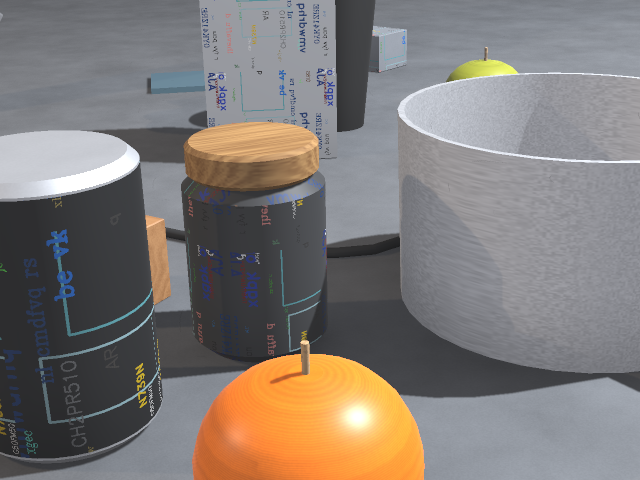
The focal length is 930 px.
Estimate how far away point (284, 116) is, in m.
0.683
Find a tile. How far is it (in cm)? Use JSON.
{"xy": [177, 82], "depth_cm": 93.5}
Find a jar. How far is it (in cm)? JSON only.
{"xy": [255, 239], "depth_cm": 38.5}
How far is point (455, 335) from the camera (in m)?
0.423
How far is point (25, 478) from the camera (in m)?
0.338
